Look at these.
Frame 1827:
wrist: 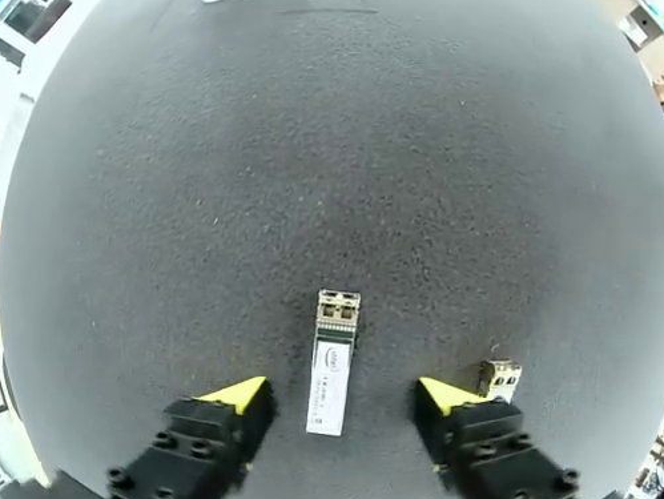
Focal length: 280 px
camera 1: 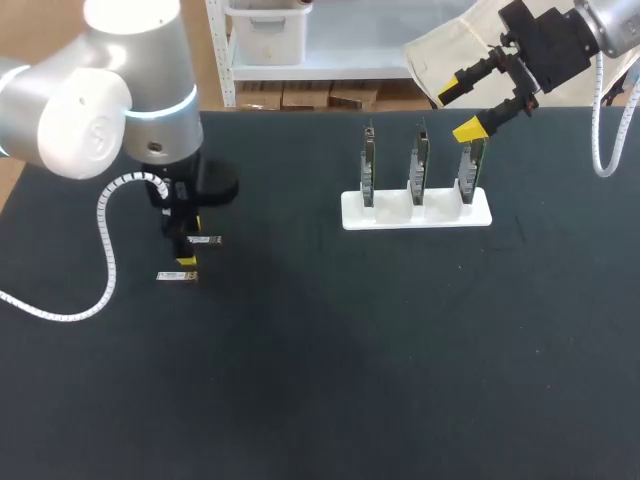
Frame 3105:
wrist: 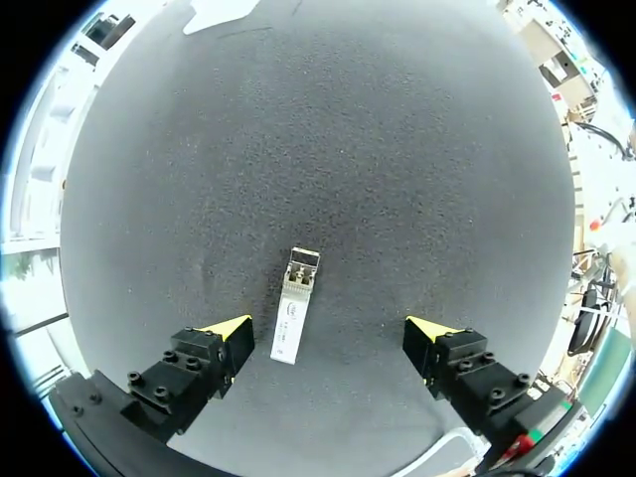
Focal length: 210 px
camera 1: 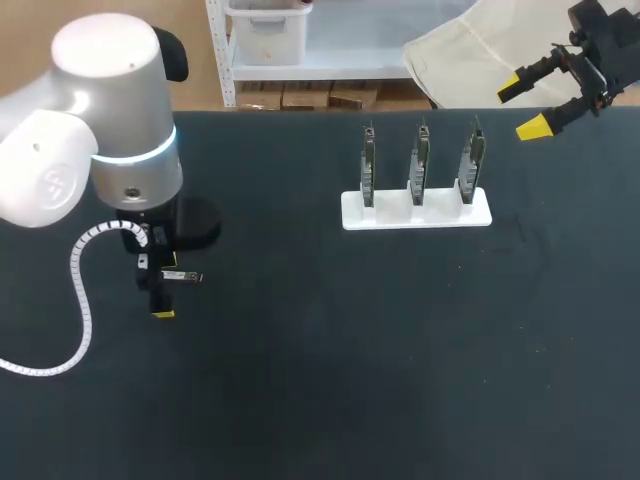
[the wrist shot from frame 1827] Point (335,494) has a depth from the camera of nine centimetres.
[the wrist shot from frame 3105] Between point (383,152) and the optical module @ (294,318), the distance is nine centimetres.
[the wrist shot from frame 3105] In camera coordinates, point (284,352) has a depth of ten centimetres.
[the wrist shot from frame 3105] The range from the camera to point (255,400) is ten centimetres.
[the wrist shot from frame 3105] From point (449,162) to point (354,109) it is six centimetres.
